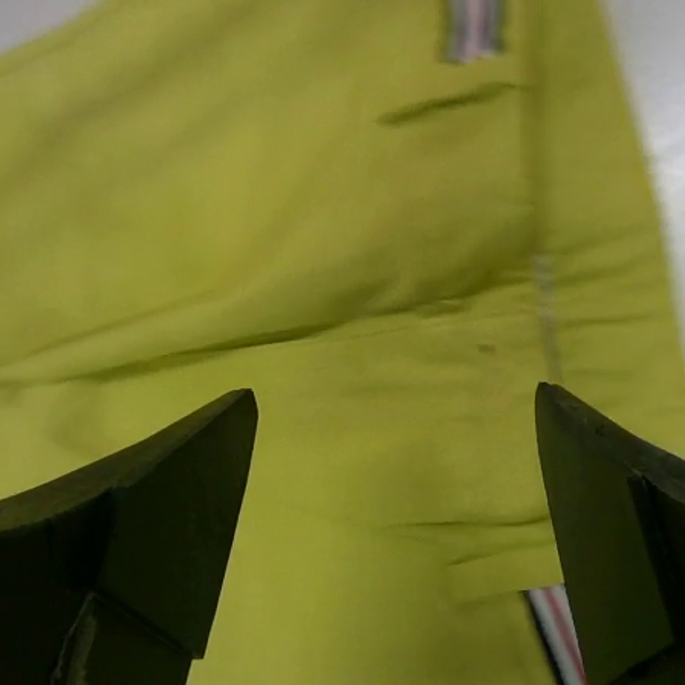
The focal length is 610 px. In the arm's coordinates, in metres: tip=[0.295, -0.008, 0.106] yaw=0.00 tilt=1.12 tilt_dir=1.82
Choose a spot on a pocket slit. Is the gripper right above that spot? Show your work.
Pocket slit: at (451, 101)
Going straight down, the gripper lands at: (493, 410)
Offset right in the picture ≈ -0.009 m
Offset up in the picture ≈ 0.116 m
Picture right, in the arm's axes = (cos(yaw), sin(yaw)) = (cos(0.00), sin(0.00)) = (1.000, 0.000)
Picture up, in the arm's axes = (-sin(yaw), cos(yaw)) = (0.000, 1.000)
Move = offset right × picture right + offset up × picture up = -0.009 × (1.000, 0.000) + 0.116 × (0.000, 1.000) = (-0.009, 0.116) m
New position = tip + move = (0.295, -0.008) + (-0.009, 0.116) = (0.286, 0.108) m
Length of the move = √((-0.009)² + 0.116²) = 0.116 m
Lined up (within 0.02 m)? 0.116 ≥ 0.02, so no
